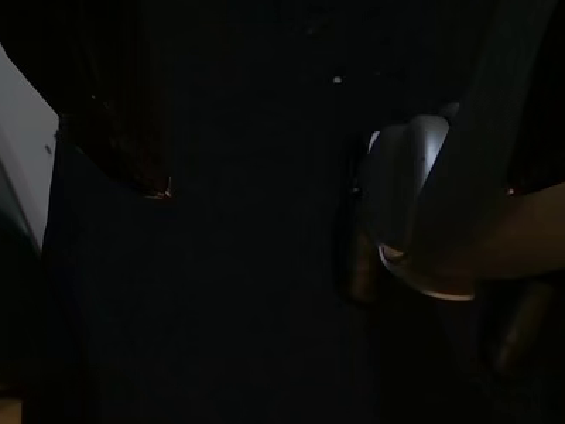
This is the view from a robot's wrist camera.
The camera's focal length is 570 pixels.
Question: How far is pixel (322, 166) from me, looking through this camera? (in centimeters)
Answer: About 67.0 cm.

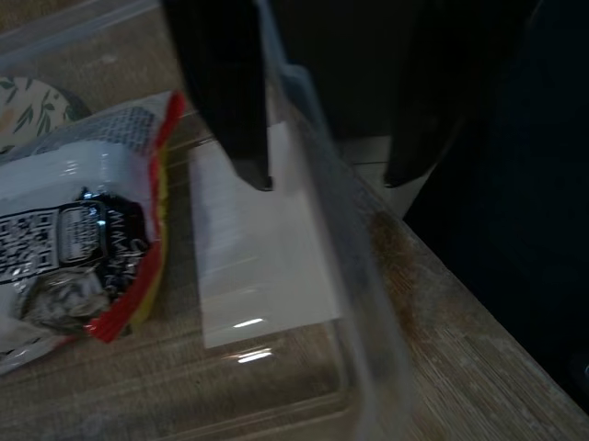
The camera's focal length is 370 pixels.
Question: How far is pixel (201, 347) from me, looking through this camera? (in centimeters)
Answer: About 13.5 cm.

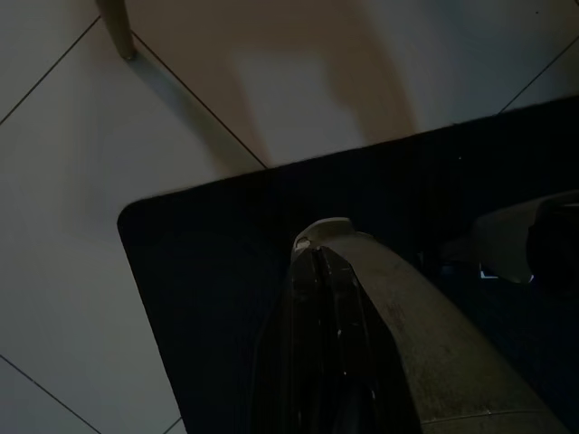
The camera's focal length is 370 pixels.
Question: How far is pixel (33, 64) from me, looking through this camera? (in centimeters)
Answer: About 59.9 cm.

